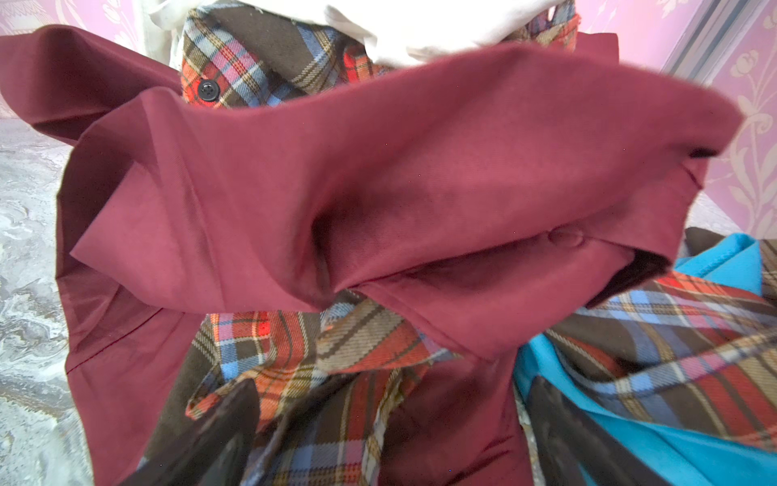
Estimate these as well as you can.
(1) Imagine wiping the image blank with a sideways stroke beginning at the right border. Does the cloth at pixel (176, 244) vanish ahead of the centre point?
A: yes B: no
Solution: B
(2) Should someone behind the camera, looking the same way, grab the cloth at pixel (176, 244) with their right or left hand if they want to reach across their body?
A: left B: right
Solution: B
